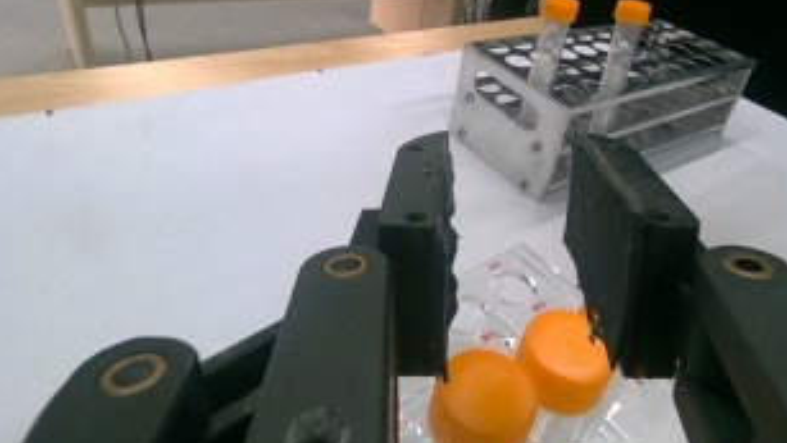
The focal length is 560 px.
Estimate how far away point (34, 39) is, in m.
1.904
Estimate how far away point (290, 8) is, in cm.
251.8
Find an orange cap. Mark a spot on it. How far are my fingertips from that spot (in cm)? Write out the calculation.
Where the fingertips would meet: at (502, 181), depth ≈ 11.2 cm
Orange cap: at (483, 413), depth ≈ 10.4 cm
Forward = object depth − fingertip depth = 10.4 − 11.2 = -0.8 cm
Right of the fingertips ≈ -0.4 cm
Down from the fingertips ≈ 4.3 cm
Total distance = √(forward² + right² + down²) = √((-0.8)² + (-0.4)² + 4.3²) = 4.4 cm
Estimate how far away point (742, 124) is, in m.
0.538
